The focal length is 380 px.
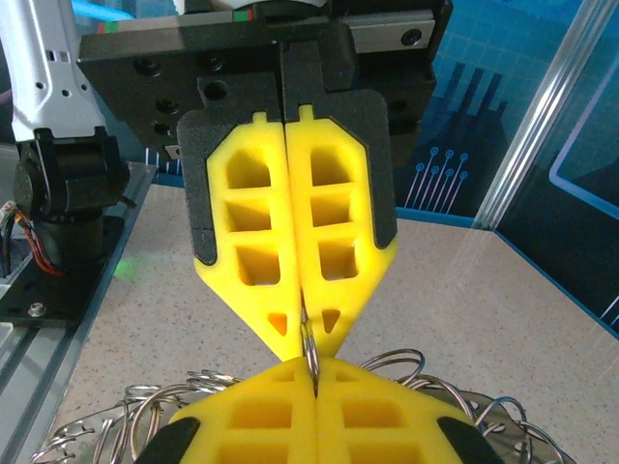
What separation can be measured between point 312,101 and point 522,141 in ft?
2.758

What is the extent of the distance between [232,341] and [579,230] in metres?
0.653

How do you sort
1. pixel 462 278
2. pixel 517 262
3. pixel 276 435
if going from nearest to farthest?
pixel 276 435 → pixel 462 278 → pixel 517 262

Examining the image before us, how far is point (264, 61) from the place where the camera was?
0.100 metres

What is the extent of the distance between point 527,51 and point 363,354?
0.669m

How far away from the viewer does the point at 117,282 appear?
411mm

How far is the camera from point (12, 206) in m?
0.374

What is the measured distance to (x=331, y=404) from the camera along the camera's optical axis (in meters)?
0.067

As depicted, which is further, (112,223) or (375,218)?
(112,223)

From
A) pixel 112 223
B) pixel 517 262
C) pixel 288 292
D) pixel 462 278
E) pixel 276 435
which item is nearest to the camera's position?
pixel 276 435

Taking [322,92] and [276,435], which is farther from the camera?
[322,92]

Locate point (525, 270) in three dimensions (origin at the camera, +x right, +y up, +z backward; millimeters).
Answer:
(399, -64, -699)

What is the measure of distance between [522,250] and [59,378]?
822mm

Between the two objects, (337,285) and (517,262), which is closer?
(337,285)

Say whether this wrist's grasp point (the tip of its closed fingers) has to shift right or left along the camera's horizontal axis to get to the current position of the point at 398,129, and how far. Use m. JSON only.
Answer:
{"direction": "right", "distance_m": 0.031}

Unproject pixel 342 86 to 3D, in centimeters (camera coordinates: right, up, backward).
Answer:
(0.8, 3.8, -9.6)

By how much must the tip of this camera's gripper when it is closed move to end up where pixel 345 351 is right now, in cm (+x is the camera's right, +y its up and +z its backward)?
(3.6, -8.9, -31.3)

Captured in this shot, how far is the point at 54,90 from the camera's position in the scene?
31.5 centimetres

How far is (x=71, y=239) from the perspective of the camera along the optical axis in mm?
374

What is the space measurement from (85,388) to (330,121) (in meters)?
0.315

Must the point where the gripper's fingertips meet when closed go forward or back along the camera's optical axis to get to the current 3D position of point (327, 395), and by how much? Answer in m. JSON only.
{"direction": "back", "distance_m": 0.023}

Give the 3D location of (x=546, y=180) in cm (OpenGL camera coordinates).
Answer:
(47.8, 11.3, -76.0)

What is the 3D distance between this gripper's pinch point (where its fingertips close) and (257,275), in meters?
0.030

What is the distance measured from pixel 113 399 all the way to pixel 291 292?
0.281 m

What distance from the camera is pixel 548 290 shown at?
0.648m

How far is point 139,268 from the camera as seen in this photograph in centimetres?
44.3

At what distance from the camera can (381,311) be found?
1.582ft
